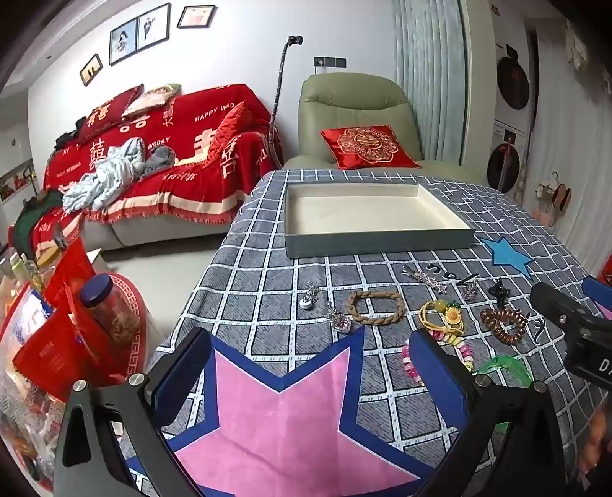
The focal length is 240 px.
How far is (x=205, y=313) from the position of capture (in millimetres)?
232

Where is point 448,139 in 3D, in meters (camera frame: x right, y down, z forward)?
(0.844, -0.738, 1.107)

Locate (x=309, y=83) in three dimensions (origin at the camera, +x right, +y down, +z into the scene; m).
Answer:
(0.004, -1.131, 1.185)

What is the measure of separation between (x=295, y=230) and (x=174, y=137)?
158.8 centimetres

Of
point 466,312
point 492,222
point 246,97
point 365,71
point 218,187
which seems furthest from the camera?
point 365,71

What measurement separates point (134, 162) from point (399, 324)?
1631 millimetres

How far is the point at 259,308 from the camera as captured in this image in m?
0.24

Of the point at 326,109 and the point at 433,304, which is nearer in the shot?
the point at 433,304

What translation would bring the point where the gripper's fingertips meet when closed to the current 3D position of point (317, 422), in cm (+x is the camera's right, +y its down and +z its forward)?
(0.7, 8.5, 1.6)

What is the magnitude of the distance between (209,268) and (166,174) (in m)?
1.13

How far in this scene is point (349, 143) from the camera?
1.06 metres

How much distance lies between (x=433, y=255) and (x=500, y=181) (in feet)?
5.84

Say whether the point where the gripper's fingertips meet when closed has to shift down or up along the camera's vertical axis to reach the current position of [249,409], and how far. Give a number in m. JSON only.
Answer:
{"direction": "down", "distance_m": 0.081}

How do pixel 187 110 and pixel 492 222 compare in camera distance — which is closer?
pixel 492 222

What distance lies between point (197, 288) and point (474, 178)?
1225mm

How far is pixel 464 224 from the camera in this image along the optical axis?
1.065ft

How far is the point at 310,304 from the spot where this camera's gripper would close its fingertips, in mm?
108

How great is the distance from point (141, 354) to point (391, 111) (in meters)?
1.70

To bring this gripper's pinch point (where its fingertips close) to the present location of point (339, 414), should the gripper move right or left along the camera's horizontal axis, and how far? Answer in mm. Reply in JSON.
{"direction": "right", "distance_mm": 23}

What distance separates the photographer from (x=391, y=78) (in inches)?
57.46

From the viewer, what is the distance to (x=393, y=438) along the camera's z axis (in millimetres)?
128

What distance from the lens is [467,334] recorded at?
0.644 ft

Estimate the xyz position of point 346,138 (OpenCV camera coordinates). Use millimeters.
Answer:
(194, -630, 1087)

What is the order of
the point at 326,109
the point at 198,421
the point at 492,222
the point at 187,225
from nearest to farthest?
the point at 198,421
the point at 492,222
the point at 187,225
the point at 326,109

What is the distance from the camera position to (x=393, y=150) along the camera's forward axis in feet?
3.44

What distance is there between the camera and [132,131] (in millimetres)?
1214
